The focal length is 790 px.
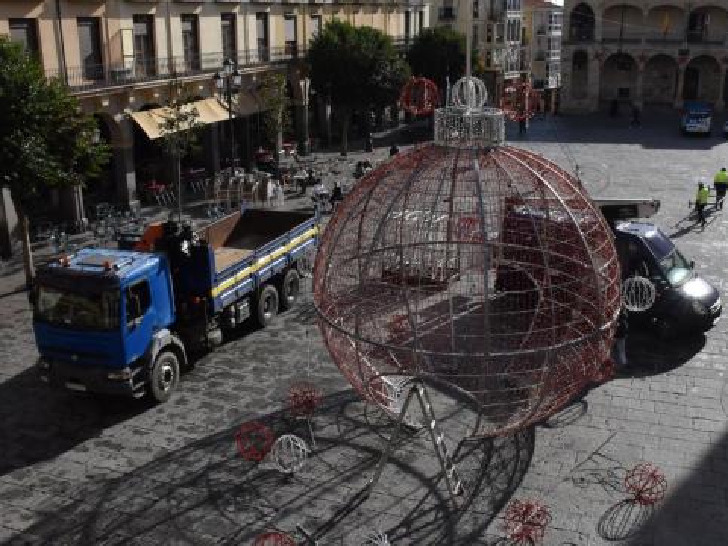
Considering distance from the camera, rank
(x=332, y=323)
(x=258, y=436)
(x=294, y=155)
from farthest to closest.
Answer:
(x=294, y=155) > (x=258, y=436) > (x=332, y=323)

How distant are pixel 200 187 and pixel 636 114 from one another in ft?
92.3

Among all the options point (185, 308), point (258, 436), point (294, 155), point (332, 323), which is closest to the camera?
point (332, 323)

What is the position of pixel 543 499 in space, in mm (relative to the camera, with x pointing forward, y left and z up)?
(10768, -2479, -3127)

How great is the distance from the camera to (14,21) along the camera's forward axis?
2256 cm

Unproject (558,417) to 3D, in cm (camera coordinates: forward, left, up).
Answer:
(1294, -323, -240)

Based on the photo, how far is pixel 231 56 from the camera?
32.0m

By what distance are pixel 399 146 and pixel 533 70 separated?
42.1 meters

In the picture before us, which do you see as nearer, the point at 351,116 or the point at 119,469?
the point at 119,469

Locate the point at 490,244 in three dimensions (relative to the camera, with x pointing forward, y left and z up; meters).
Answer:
(9.30, -1.51, 0.33)

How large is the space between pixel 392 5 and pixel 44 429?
1510 inches

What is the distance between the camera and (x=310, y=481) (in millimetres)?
11371

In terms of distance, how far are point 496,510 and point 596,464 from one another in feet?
6.39

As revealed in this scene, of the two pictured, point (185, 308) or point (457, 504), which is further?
point (185, 308)

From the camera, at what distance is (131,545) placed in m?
10.2

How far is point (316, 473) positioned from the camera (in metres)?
11.6

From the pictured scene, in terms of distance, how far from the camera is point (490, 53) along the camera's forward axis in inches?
2509

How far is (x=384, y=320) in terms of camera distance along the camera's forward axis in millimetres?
12597

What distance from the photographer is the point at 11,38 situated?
22470 millimetres

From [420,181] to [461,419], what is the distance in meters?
4.26

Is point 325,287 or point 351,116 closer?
point 325,287

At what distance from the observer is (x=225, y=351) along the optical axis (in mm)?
16073

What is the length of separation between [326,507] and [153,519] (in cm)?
232
